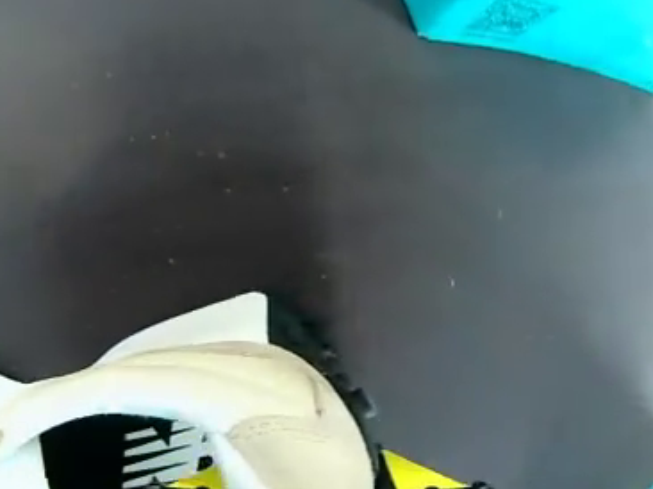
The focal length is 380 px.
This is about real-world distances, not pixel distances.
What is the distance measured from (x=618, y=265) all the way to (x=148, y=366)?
286mm

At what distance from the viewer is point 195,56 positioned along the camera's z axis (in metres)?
0.16

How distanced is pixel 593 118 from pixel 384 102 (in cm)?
17.3

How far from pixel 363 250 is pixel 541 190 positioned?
0.12 metres

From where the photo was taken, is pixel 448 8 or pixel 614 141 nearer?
pixel 448 8

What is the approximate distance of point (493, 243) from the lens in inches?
7.36

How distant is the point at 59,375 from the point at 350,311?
14.3 cm

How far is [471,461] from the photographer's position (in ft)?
0.57

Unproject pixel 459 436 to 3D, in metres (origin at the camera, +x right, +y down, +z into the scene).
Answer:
(0.073, 0.100, 0.174)

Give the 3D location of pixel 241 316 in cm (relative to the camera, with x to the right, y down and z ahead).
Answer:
(-3.2, 2.7, 13.9)

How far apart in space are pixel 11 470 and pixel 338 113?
7.40 inches

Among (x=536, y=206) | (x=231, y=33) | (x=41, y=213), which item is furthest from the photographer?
(x=536, y=206)

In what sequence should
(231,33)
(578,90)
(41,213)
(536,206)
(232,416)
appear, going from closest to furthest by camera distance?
(232,416), (41,213), (231,33), (536,206), (578,90)

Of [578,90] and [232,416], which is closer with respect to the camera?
[232,416]

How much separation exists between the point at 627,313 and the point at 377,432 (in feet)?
0.69

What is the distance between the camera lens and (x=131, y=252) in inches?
5.91

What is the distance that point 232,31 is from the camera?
0.554 ft

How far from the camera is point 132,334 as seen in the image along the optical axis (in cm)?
14.7

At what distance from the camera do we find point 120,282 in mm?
148

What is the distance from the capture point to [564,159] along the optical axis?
0.21 meters

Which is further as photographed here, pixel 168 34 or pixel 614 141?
pixel 614 141

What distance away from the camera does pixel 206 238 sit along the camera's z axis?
0.16 meters

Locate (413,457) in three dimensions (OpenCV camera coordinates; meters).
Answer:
(0.046, 0.108, 0.168)
